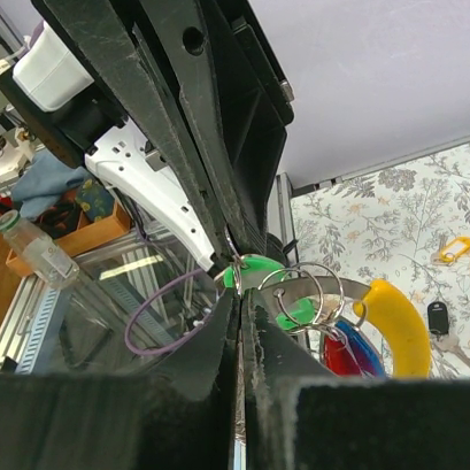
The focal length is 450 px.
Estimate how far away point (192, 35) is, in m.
0.159
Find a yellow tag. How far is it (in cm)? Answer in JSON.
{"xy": [456, 246], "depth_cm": 58.3}
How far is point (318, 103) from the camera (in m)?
0.737
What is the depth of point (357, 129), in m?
0.769
